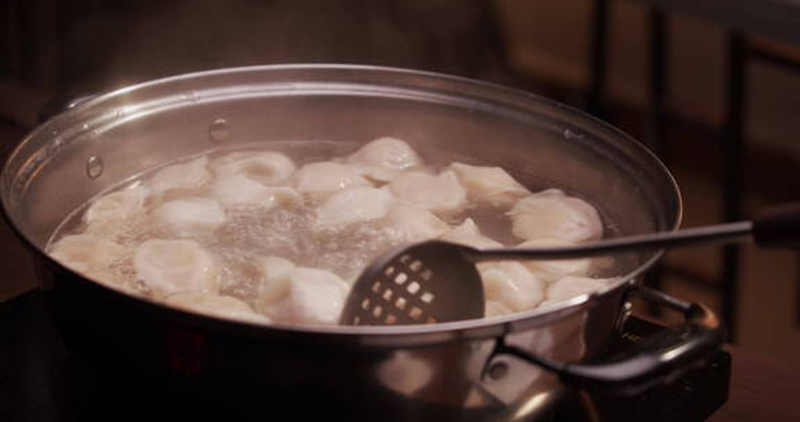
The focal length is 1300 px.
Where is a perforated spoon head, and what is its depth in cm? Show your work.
Location: (417, 288)
Edge pixels: (347, 300), (479, 275)
Apparent size = sqrt((479 - 347)**2 + (300 - 275)**2) = 134 px
Real size ~ 6.1 cm
Depth = focal length * real size / apparent size = 1300 * 6.1 / 134 = 59.2 cm
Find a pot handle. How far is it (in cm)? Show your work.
Location: (642, 356)
Edge pixels: (497, 353), (722, 331)
Apparent size = sqrt((722 - 497)**2 + (353 - 331)**2) = 226 px
Real size ~ 9.3 cm
Depth = focal length * real size / apparent size = 1300 * 9.3 / 226 = 53.5 cm
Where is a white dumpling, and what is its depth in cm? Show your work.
Location: (214, 306)
Edge pixels: (167, 296), (270, 319)
Apparent size = sqrt((270 - 167)**2 + (319 - 296)**2) = 106 px
Real size ~ 5.0 cm
Depth = focal length * real size / apparent size = 1300 * 5.0 / 106 = 61.3 cm
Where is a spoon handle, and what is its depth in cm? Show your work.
Location: (622, 243)
Edge pixels: (470, 257), (750, 229)
Apparent size = sqrt((750 - 470)**2 + (257 - 229)**2) = 281 px
Real size ~ 12.0 cm
Depth = focal length * real size / apparent size = 1300 * 12.0 / 281 = 55.5 cm
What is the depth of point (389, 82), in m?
0.78
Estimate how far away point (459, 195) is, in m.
0.77
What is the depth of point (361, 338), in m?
0.51
